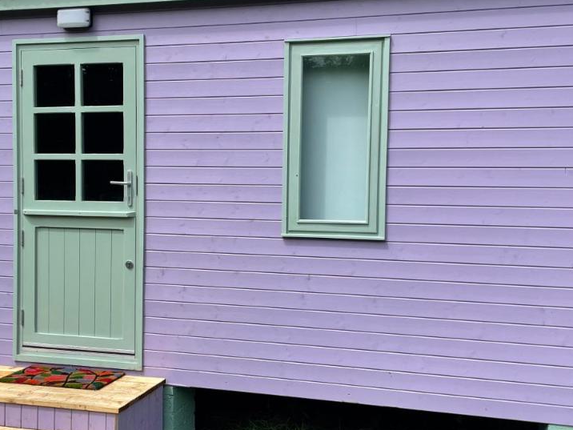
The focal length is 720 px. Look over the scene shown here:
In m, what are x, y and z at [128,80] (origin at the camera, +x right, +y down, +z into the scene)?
(-0.96, -0.82, 4.33)

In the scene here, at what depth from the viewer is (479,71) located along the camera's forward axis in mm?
3930

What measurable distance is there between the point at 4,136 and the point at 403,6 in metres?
2.55

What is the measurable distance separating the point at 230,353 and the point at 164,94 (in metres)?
1.60

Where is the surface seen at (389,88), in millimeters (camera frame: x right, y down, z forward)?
(558, -691, 4022)

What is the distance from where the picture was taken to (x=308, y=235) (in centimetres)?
412

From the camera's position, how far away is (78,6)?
4309 millimetres

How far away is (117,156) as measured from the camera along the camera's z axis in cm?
435

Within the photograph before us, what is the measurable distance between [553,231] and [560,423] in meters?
1.01

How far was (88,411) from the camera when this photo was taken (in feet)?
12.0

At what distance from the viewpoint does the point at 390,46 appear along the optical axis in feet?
13.2

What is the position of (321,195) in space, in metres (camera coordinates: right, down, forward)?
(0.20, -0.11, 4.20)

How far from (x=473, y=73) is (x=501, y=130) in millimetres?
337

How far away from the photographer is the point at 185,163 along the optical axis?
4285mm

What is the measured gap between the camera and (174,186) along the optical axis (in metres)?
4.30

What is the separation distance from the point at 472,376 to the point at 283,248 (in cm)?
125

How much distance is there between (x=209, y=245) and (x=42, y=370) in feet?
4.31

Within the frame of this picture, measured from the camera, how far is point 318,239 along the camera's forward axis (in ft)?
13.5
